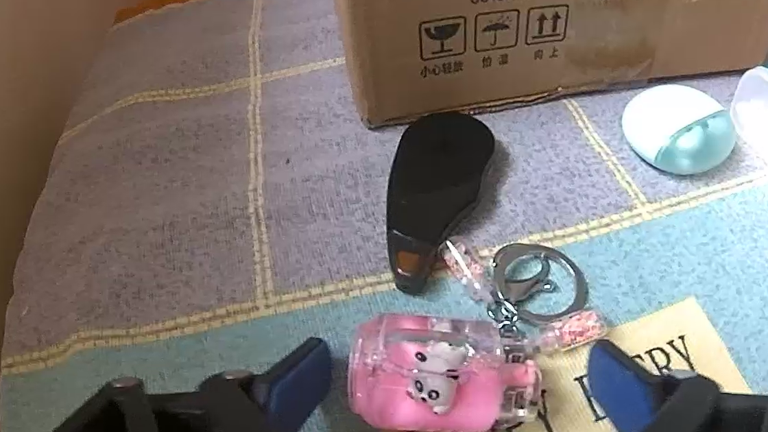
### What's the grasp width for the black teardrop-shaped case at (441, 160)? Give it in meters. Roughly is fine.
Maybe 0.03 meters.

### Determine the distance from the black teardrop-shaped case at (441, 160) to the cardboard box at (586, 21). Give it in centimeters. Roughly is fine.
About 9 centimeters apart.

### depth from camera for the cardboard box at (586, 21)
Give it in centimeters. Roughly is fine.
Roughly 21 centimeters from the viewpoint.

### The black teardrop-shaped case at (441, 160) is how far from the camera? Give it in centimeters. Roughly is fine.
20 centimeters.

